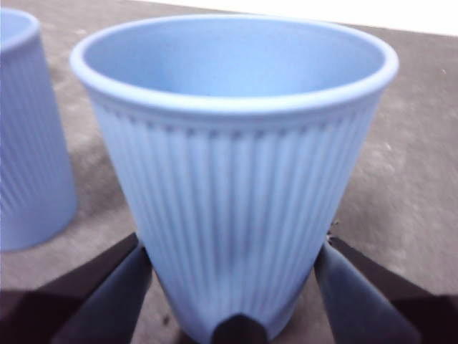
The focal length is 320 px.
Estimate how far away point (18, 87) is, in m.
0.135
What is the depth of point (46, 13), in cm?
53.8
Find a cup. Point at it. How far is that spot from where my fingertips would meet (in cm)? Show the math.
Where the fingertips would meet: pixel (234, 233), depth ≈ 13.4 cm
Cup: pixel (234, 117), depth ≈ 5.3 cm
Forward = object depth − fingertip depth = 5.3 − 13.4 = -8.1 cm
Right of the fingertips ≈ 0.0 cm
Down from the fingertips ≈ -3.5 cm
Distance = √(forward² + right² + down²) = √((-8.1)² + 0.0² + (-3.5)²) = 8.8 cm
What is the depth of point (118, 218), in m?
0.200
